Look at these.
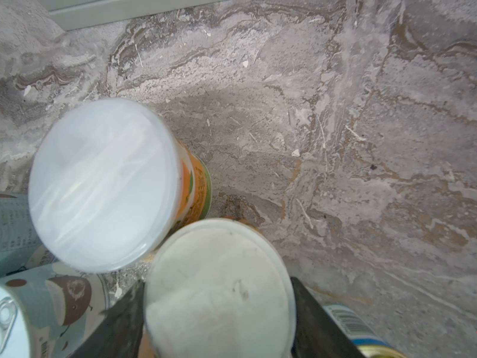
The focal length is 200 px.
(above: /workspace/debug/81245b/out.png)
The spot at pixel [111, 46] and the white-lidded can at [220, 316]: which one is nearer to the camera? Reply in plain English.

Looks like the white-lidded can at [220, 316].

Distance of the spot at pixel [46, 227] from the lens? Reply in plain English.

About 7.9 cm.

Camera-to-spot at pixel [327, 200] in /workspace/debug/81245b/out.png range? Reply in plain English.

Estimated at 16.0 cm.

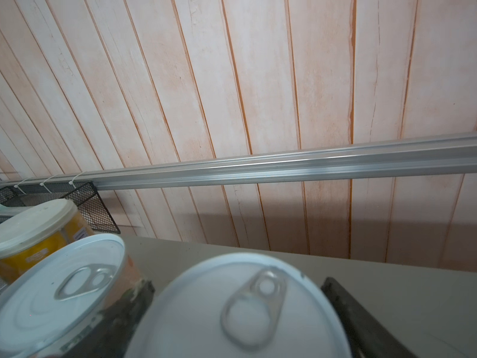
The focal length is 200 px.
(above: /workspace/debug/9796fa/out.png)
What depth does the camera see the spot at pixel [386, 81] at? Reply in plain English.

Depth: 22.5 cm.

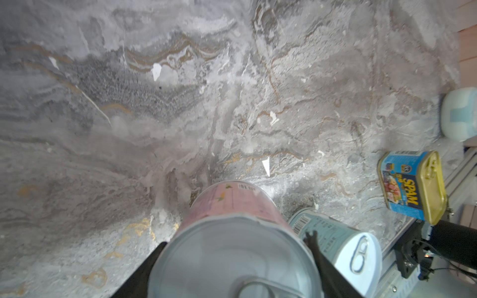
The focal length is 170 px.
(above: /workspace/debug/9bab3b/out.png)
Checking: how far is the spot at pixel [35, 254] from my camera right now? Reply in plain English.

The spot at pixel [35, 254] sits about 11.2 cm away.

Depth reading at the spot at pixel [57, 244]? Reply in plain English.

It's 11.6 cm away.

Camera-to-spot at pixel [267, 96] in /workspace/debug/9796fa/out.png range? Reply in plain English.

27.1 cm from the camera.

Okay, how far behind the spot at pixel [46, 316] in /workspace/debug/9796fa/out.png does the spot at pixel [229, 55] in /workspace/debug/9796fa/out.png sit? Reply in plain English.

The gap is 15.9 cm.

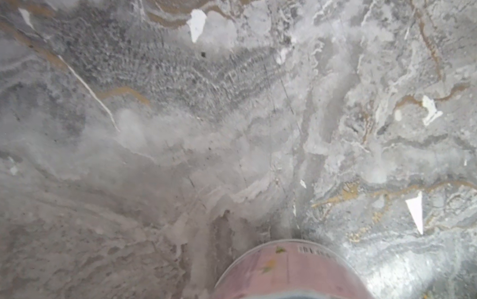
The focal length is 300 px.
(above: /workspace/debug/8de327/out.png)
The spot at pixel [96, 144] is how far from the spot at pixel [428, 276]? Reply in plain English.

Straight line: 16.4 cm.

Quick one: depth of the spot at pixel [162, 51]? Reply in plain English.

The spot at pixel [162, 51] sits about 13.8 cm away.

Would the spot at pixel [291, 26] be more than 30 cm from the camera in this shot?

No.

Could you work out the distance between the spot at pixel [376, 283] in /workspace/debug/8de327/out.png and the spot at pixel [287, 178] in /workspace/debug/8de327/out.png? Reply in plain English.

I get 6.7 cm.

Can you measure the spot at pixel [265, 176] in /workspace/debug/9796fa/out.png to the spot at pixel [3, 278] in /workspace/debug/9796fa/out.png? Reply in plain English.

Somewhere around 27.3 cm.

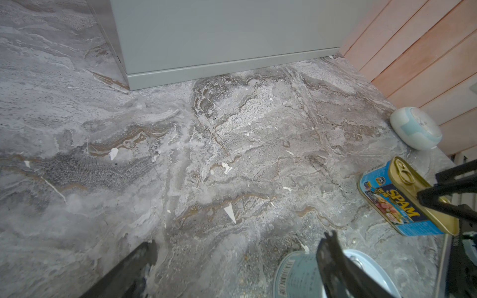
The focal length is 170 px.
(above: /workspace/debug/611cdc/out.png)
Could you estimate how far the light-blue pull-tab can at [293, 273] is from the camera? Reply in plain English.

Somewhere near 14.3 cm.

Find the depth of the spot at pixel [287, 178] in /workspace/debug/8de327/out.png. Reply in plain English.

Approximately 13.6 cm.

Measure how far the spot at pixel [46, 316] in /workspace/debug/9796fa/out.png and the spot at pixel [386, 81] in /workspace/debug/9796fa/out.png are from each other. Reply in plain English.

It's about 33.7 cm.

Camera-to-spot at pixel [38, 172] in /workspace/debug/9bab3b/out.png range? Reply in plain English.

About 11.1 cm.

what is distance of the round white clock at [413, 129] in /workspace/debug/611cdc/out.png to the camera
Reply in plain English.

Its depth is about 34.8 cm.

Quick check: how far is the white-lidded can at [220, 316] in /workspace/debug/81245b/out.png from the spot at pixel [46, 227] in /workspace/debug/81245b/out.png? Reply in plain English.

Estimated: 8.3 cm.

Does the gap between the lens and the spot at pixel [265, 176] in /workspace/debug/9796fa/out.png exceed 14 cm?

Yes.

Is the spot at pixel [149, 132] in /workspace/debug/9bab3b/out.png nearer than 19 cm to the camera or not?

Yes.

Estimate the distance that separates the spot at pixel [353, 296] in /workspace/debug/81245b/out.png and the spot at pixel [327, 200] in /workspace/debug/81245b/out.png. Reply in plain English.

Approximately 6.3 cm.

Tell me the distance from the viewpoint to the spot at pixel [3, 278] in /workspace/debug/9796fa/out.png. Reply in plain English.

The camera is 16.3 cm from the spot at pixel [3, 278] in /workspace/debug/9796fa/out.png.

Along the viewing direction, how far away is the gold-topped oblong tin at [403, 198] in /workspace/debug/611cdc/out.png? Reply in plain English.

Maybe 21.6 cm.

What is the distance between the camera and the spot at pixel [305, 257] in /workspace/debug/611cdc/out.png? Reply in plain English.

Around 14.7 cm.

